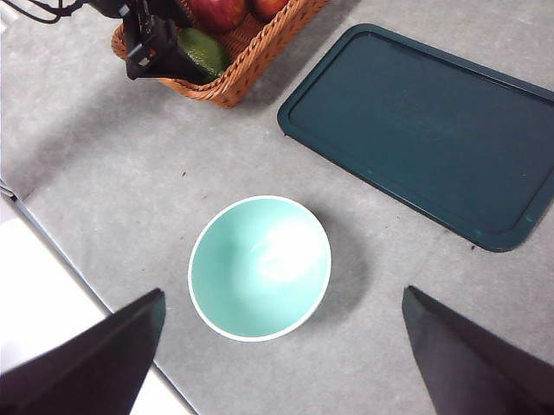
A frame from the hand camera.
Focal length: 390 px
in this photo, which way does the bowl at pixel 260,267 have to slide to end up at the tray at pixel 424,130: right or left?
=> right
To back off from the basket at pixel 243,70, should the gripper slide right or left?
=> right
Say whether the bowl at pixel 260,267 appears up or down from the tray at pixel 424,130 in the image.
=> down
Would a 0.12 m forward shift leave the gripper's fingertips beyond the bowl at pixel 260,267?
=> no
Considering only the vertical axis of the image, is the basket at pixel 243,70 down or up from the bowl at pixel 260,267?
=> up
